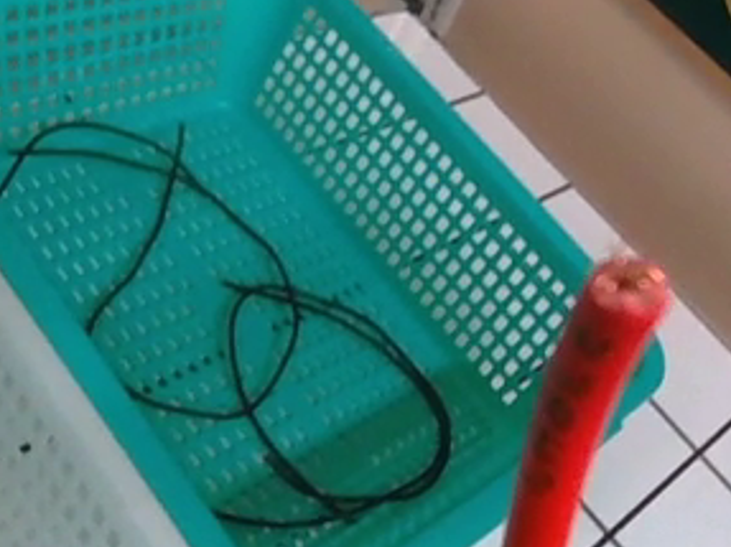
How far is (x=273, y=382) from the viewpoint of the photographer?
0.53 m

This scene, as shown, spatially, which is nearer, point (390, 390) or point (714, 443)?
point (390, 390)

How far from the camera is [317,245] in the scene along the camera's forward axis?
60.1 centimetres

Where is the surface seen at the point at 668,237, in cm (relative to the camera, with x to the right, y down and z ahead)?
(23.9, -2.8, 77.6)

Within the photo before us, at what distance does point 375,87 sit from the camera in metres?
0.58

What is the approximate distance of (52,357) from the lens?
15.07 inches

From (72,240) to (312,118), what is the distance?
6.27 inches

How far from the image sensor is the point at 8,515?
40.6 centimetres

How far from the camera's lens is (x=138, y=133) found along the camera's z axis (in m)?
0.61

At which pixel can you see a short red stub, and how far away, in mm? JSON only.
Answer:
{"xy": [569, 421], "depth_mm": 52}

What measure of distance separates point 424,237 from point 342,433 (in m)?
0.12

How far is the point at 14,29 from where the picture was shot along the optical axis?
1.701 feet

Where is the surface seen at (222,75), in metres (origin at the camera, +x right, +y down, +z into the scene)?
(-0.087, -0.123, 0.635)

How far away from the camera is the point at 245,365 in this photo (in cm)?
53.2

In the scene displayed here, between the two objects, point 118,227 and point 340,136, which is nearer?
point 118,227

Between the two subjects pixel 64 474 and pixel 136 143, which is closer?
pixel 64 474

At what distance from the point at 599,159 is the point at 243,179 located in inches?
12.56

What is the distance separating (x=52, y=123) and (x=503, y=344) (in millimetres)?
278
